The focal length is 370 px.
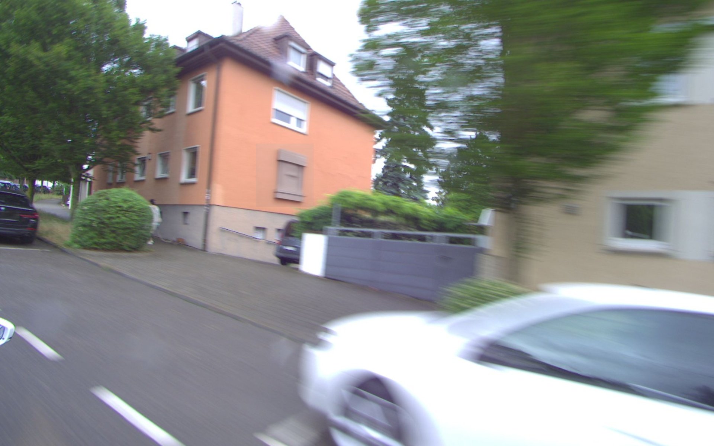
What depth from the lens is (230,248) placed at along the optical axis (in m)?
14.6

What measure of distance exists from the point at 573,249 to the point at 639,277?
46.2 inches

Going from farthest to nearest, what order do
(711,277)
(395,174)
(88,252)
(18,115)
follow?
(395,174), (18,115), (88,252), (711,277)

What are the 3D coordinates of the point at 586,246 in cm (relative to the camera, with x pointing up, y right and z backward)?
(-25, 455, -732)

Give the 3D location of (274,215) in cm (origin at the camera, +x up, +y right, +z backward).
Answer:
(75, -370, -1615)

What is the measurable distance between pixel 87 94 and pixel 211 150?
4.14m

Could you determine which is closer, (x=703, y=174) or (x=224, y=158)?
(x=703, y=174)

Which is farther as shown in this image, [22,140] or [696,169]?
[22,140]

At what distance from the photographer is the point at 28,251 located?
9.84 m

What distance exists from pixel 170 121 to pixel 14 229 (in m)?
8.40

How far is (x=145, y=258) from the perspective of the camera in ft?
36.5

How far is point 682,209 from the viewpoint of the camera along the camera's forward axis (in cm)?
664

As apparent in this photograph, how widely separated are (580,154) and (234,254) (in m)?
13.0

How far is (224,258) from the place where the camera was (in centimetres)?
1299

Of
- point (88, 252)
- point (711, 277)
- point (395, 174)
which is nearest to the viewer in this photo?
point (711, 277)

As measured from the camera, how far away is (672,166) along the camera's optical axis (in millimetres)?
6748

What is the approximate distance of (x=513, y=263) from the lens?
477 cm

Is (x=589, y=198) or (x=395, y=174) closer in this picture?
(x=589, y=198)

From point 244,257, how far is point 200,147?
4.63 meters

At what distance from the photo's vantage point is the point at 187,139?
1555 centimetres

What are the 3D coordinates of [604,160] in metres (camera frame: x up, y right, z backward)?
(0.77, 2.72, -4.05)

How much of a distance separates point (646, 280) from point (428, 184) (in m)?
4.64

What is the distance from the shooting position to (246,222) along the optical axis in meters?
15.1
